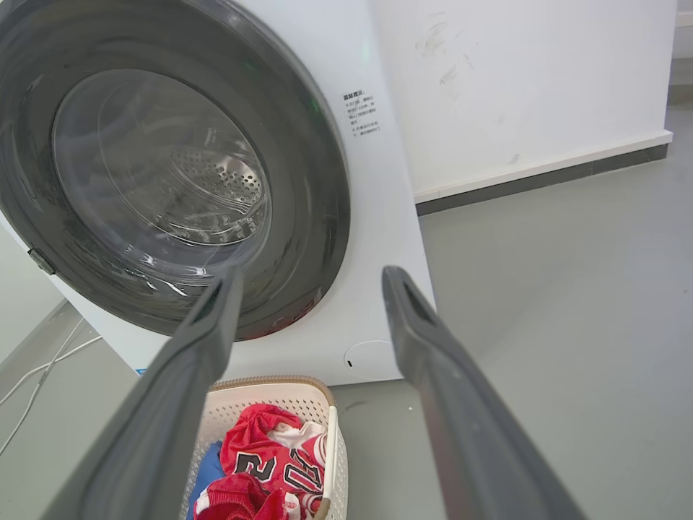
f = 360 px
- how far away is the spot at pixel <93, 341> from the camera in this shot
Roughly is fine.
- 110 centimeters
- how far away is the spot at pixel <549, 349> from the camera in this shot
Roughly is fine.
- 67 centimeters
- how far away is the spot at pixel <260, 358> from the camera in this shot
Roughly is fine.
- 64 centimeters
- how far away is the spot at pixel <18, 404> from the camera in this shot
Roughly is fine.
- 95 centimeters
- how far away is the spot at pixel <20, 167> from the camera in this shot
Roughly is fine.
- 41 centimeters
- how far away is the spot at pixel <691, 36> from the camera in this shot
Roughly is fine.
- 119 centimeters
